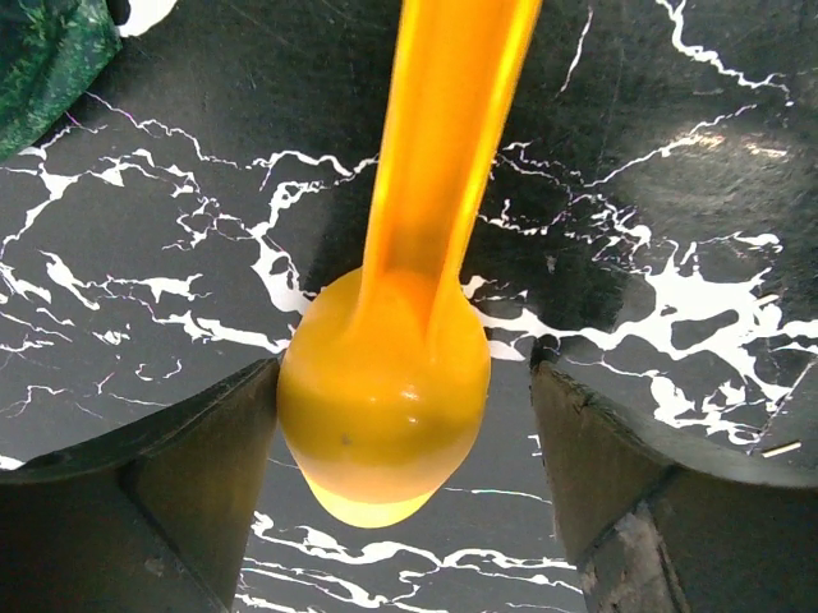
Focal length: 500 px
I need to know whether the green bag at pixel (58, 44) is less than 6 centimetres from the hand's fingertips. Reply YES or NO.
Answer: NO
